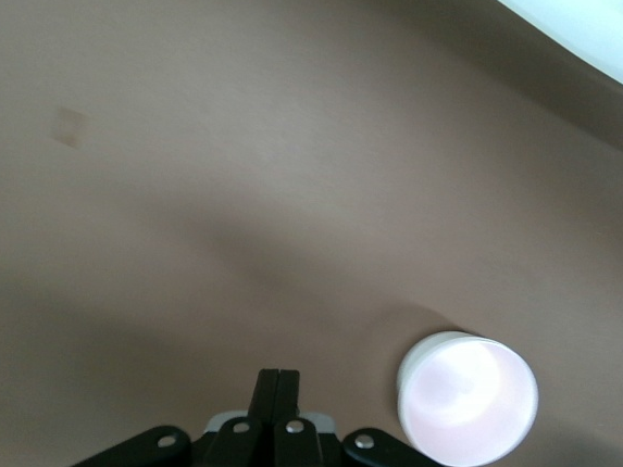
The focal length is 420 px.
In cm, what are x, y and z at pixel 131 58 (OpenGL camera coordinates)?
(-15.2, 14.7, -34.9)

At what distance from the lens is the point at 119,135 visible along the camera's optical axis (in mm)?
357

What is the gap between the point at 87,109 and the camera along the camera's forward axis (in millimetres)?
352

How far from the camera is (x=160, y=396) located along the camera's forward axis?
0.394 m

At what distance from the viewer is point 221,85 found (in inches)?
14.16

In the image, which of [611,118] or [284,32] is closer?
[284,32]

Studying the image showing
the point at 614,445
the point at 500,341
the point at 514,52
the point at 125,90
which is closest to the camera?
the point at 125,90

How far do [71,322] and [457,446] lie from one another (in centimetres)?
38.1

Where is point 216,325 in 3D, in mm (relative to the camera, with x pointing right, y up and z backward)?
(-88, -85, -389)

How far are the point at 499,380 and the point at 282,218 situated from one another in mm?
265

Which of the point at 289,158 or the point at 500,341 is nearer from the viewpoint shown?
the point at 289,158

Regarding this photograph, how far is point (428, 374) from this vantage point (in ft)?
1.322

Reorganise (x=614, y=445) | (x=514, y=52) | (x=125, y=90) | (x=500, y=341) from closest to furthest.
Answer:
(x=125, y=90) → (x=514, y=52) → (x=500, y=341) → (x=614, y=445)

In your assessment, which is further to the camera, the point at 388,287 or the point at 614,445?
the point at 614,445

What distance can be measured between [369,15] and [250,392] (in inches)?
14.16

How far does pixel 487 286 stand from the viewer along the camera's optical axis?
1.338 feet

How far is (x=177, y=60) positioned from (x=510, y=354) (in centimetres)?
39.9

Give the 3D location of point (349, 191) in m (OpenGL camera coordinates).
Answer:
(0.034, 0.038, -0.383)

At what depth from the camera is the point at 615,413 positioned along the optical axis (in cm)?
44.2

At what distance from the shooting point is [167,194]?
1.208ft

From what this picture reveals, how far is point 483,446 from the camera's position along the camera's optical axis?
40.9 centimetres

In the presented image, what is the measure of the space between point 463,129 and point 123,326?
35.9 cm

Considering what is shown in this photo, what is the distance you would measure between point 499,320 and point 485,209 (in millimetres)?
112
